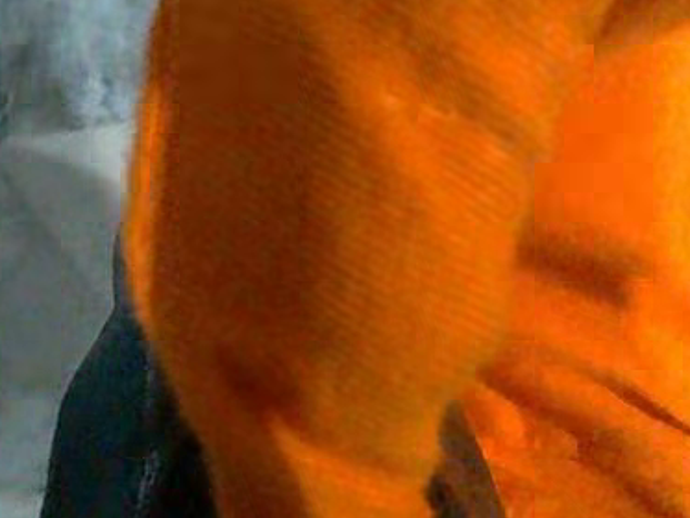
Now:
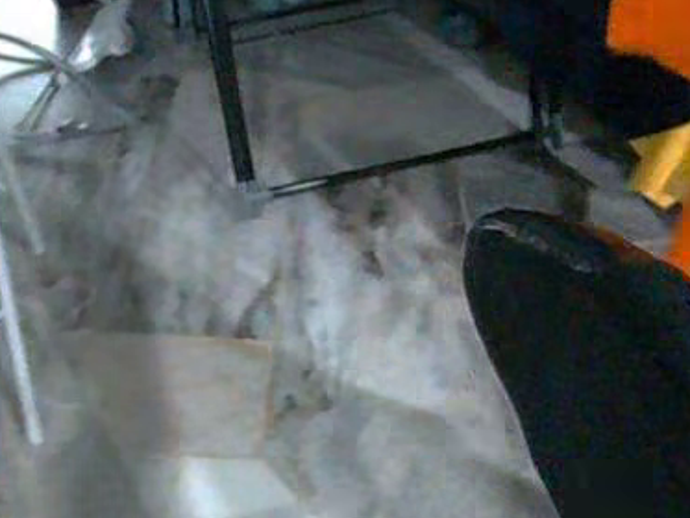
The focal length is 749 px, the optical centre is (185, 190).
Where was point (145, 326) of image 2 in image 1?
[73, 122]
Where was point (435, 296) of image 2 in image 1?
hidden
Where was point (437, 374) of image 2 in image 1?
hidden
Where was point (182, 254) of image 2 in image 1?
[97, 35]
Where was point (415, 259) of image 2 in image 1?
out of view
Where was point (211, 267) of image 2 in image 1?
[132, 44]
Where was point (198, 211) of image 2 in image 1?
out of view
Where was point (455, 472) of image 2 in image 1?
hidden
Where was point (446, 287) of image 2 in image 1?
hidden
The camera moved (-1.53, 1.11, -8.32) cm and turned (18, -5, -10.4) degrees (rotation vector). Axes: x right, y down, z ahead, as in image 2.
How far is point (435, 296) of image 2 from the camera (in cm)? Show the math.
In image 1: hidden, so can't triangulate
Depth ≈ 110.7 cm
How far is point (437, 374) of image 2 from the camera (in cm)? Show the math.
In image 1: hidden, so can't triangulate
Depth ≈ 99.8 cm
